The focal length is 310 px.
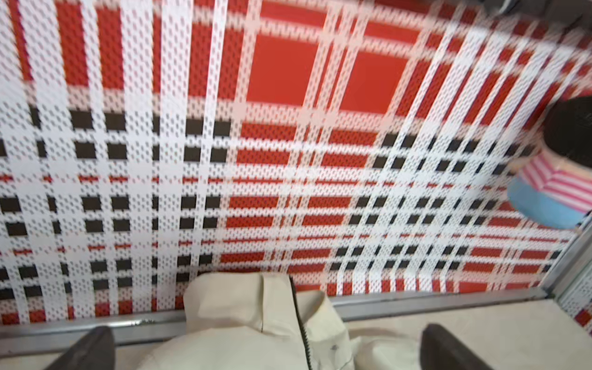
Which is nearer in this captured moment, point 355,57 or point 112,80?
point 112,80

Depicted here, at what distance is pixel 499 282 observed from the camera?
704mm

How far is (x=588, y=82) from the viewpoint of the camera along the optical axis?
1.571 feet

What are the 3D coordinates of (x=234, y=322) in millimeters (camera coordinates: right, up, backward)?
(-78, -159, -396)

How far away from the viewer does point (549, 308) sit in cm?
67.2

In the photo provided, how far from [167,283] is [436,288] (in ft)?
1.652

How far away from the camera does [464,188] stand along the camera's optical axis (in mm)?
543

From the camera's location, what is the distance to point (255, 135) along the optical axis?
14.44 inches

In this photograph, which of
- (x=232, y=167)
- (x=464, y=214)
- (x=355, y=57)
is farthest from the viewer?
(x=464, y=214)

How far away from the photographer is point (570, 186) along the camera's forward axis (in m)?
0.441

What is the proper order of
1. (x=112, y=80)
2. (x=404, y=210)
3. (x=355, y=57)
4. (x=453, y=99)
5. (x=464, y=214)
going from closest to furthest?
(x=112, y=80)
(x=355, y=57)
(x=453, y=99)
(x=404, y=210)
(x=464, y=214)

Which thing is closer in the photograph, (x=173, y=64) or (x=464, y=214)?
(x=173, y=64)

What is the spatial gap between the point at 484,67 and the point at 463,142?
0.106 m

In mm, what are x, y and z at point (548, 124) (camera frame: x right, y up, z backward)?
(344, 80, -468)

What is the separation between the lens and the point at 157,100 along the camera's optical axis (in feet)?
1.000

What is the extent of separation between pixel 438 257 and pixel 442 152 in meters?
0.233

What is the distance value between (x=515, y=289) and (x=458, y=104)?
0.482m

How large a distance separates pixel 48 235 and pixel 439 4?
50.7 centimetres

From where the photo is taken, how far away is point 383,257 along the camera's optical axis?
59.0 centimetres

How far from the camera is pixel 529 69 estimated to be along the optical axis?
0.435 meters

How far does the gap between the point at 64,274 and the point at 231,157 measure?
0.265 metres

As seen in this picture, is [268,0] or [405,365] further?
[405,365]

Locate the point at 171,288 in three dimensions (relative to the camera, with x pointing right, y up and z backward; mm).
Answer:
(-189, -145, -470)
